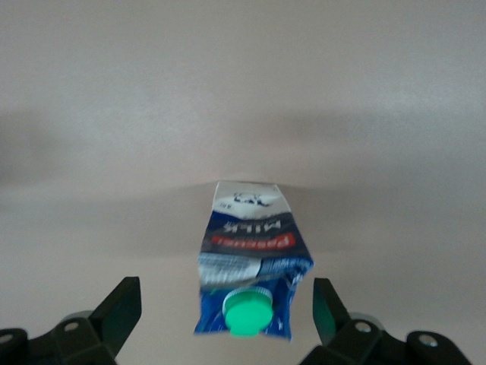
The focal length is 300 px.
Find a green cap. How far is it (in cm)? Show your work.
Location: (247, 306)
Opposite edges: (223, 313), (272, 310)
Span in the image = √((272 - 223)² + (313 - 310)²) = 49 px
True span ≈ 3.0 cm
Distance from the camera = focal length × true span / span in the image = 300 × 3.0 / 49 = 18.4 cm
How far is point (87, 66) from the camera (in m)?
0.330
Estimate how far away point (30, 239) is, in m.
0.373
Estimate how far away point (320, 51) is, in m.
0.328
